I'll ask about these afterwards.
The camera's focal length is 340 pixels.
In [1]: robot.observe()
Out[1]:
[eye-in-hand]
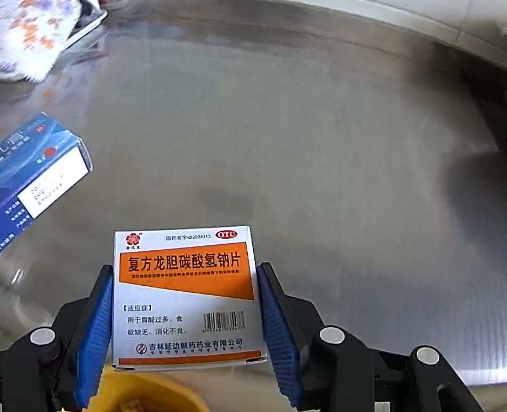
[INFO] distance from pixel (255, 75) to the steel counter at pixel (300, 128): 11 centimeters
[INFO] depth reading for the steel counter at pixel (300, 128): 34 centimeters
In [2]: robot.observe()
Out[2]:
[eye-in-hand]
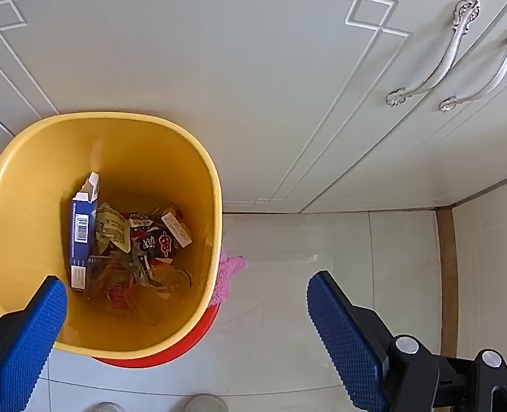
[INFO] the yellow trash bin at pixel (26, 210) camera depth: 29 centimeters
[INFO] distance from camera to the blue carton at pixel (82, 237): 36 centimeters
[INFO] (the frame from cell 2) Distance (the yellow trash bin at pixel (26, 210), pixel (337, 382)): 72 centimeters
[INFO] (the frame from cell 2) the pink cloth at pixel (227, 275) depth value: 51 centimeters
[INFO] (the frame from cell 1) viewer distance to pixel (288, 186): 28 centimeters
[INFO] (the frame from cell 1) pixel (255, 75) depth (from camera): 40 centimeters
